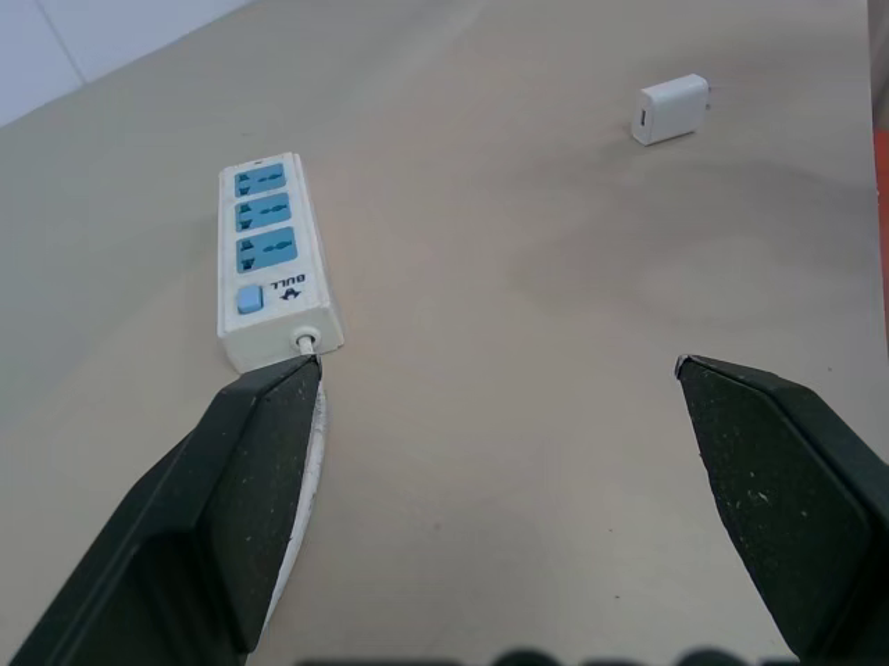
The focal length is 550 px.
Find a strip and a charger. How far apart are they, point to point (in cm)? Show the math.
Strip: at (271, 255), depth ≈ 27.2 cm
Charger: at (671, 108), depth ≈ 36.2 cm
Gap across the image ≈ 26.3 cm
Depth gap = 36.2 − 27.2 = 9.0 cm
Straight-line distance = √(gap across the image² + depth gap²) = √(26.3² + 9.0²) = 27.8 cm
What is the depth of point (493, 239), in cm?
32.0
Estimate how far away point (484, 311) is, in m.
0.283
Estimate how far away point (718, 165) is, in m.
0.352
